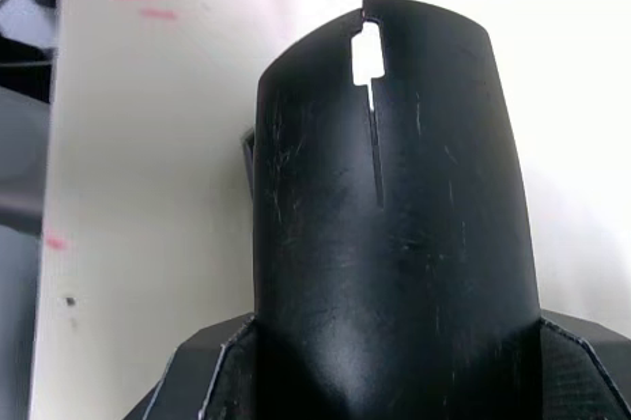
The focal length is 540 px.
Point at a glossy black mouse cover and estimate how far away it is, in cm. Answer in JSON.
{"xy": [399, 303], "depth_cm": 8.3}
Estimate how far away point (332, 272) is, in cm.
8.7
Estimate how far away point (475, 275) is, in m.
0.087
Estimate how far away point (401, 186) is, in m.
0.089
